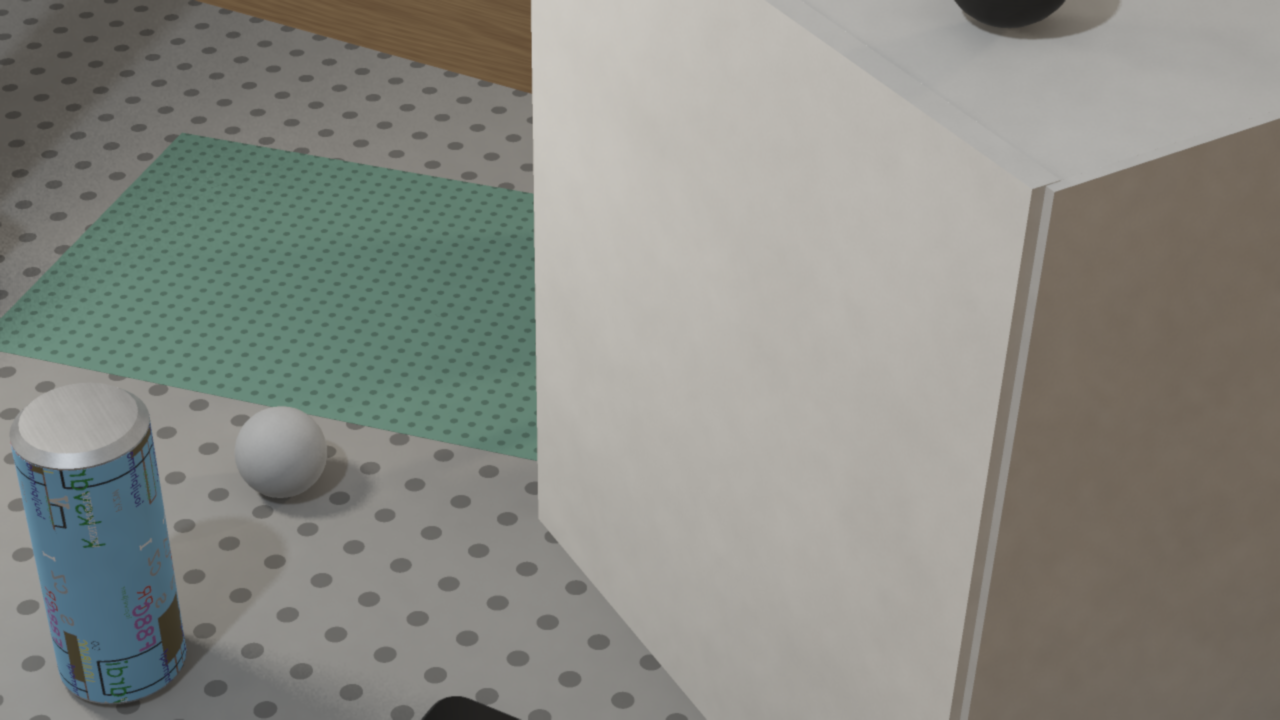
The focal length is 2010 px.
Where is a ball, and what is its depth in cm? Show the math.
Location: (280, 452)
Endpoints: (260, 492), (301, 411)
Size in the image = √((301 - 260)² + (492 - 411)²) = 91 px
True size ≈ 4.1 cm
Depth = focal length · true size / size in the image = 2010 · 4.1 / 91 = 90.6 cm
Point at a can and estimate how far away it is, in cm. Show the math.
Location: (100, 540)
Endpoints: (34, 553), (167, 532)
Size in the image = √((167 - 34)² + (553 - 532)²) = 135 px
True size ≈ 5.2 cm
Depth = focal length · true size / size in the image = 2010 · 5.2 / 135 = 77.4 cm
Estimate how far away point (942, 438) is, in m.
0.619
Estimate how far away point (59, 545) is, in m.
0.783
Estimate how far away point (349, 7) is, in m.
3.445
